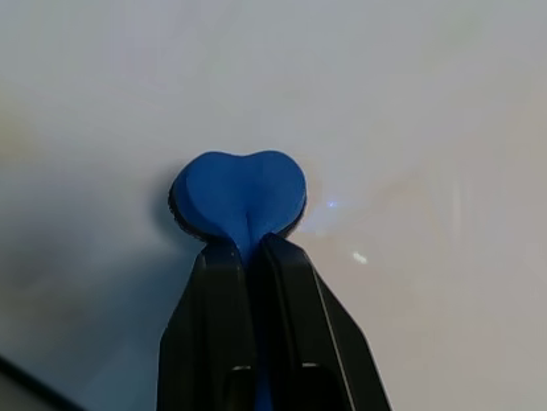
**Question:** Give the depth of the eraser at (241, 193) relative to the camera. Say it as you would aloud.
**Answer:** Five inches

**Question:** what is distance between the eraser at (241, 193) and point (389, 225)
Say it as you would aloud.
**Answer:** Two inches

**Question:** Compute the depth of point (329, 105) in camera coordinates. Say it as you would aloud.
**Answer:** Seven inches

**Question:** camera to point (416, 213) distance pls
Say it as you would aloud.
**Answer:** Seven inches

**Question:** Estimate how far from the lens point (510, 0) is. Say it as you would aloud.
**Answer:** Seven inches

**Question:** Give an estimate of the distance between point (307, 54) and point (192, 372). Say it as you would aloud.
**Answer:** Five inches

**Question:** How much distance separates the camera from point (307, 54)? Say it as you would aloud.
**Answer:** Seven inches

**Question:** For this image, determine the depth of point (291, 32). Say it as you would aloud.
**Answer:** Seven inches

